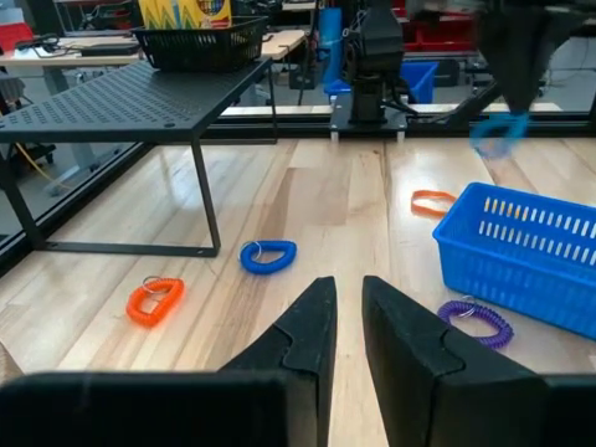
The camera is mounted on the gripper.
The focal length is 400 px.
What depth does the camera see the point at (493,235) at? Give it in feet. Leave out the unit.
1.3
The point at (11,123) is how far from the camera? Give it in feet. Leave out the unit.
1.3
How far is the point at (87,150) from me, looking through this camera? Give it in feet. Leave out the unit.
8.3
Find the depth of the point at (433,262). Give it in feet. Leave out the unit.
1.2
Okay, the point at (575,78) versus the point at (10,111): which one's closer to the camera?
point at (10,111)
